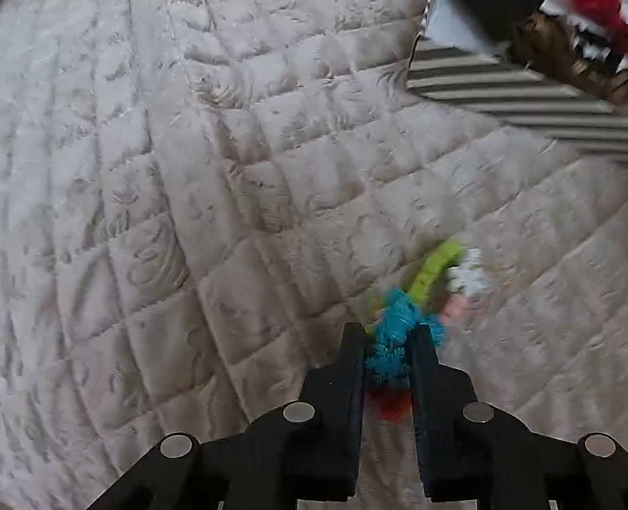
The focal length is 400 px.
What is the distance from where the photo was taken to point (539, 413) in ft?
0.401

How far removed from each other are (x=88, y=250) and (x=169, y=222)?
0.131 feet

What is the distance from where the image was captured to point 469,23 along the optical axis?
0.697 ft

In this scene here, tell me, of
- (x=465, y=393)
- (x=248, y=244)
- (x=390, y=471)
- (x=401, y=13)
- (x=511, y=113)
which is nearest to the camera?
(x=465, y=393)

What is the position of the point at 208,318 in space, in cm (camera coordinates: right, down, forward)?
(-3.9, 2.3, 14.1)

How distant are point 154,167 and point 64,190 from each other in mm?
51

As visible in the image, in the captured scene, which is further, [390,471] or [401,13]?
[401,13]

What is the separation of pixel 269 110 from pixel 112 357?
0.423 ft

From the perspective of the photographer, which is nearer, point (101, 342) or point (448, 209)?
point (101, 342)

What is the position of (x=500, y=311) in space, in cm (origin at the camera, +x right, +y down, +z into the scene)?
(7.1, 2.2, 13.9)

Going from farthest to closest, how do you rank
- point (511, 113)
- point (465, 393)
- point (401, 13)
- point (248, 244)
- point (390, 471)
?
point (401, 13) → point (511, 113) → point (248, 244) → point (390, 471) → point (465, 393)

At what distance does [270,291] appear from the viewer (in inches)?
5.65

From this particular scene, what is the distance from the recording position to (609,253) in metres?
0.150

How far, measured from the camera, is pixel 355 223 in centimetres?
15.7

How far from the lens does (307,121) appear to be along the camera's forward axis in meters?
0.180

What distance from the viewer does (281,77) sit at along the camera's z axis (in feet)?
0.630

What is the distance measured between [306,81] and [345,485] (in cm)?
18.2

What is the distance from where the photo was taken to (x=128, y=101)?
0.185 metres

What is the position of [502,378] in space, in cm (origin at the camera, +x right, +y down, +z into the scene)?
(6.7, 4.6, 12.9)

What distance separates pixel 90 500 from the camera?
119 mm

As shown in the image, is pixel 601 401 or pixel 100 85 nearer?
pixel 601 401

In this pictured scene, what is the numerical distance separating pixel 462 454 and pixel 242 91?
18.1 cm

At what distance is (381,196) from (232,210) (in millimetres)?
61
